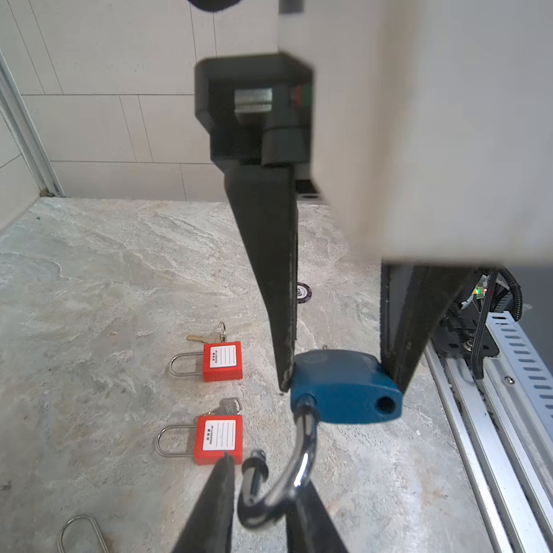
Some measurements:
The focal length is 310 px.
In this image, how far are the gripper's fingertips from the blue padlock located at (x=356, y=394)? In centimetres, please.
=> 4.0 cm
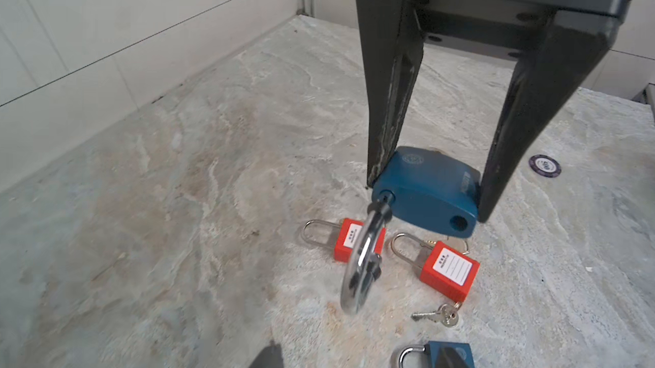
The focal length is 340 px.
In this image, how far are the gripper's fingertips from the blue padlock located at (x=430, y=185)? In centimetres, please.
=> 7.1 cm
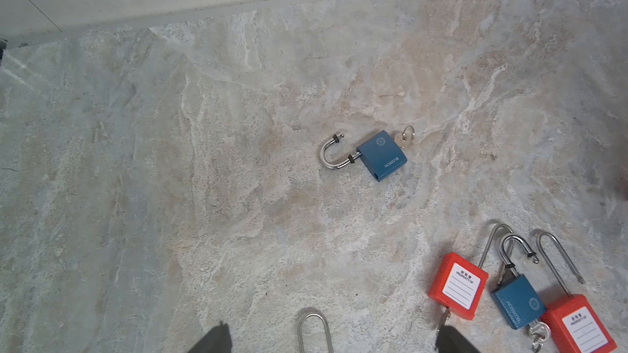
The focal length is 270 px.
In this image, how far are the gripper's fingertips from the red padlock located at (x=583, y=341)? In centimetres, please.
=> 28.3 cm
